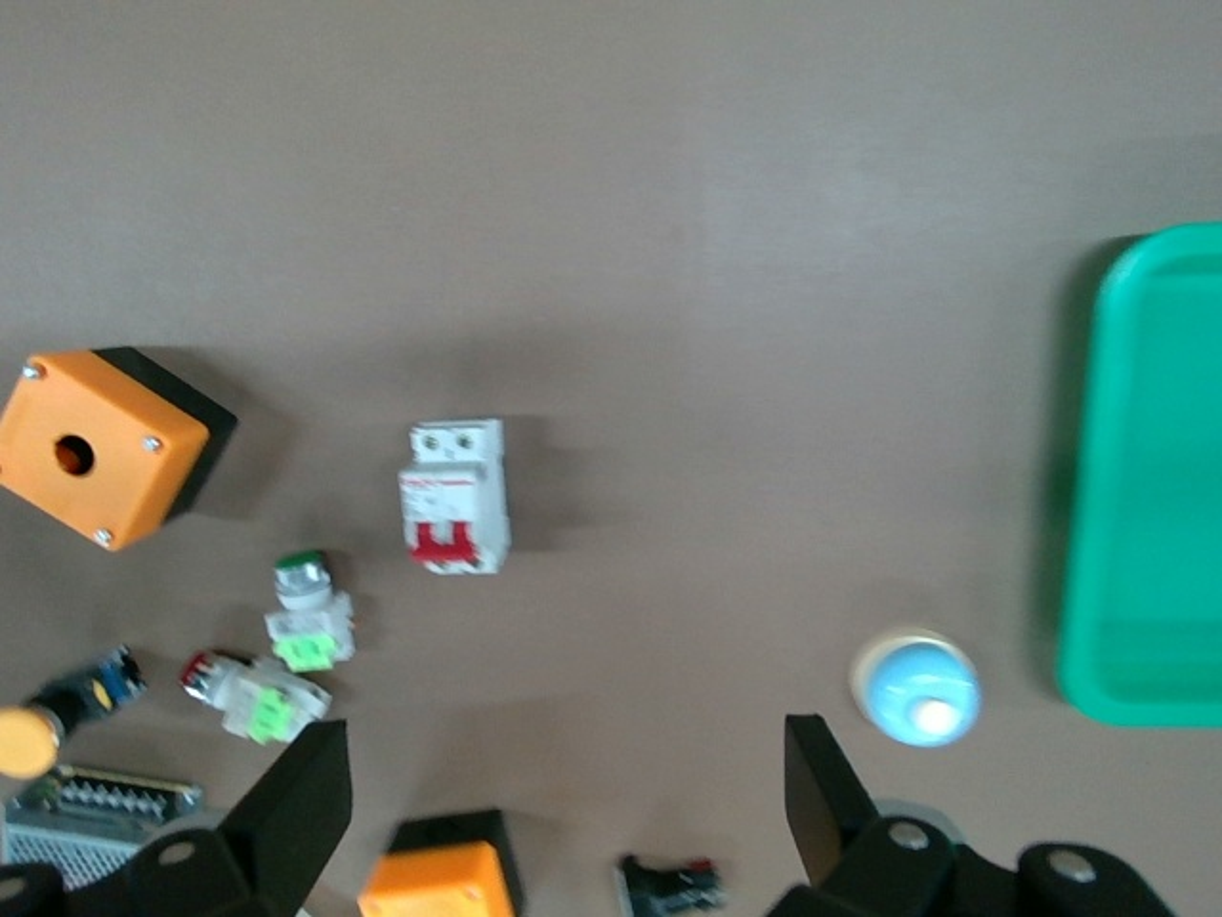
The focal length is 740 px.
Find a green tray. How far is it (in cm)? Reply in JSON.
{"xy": [1142, 583], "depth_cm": 41.0}
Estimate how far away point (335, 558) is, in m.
0.437
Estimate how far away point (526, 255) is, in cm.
38.9
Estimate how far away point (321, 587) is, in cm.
41.9
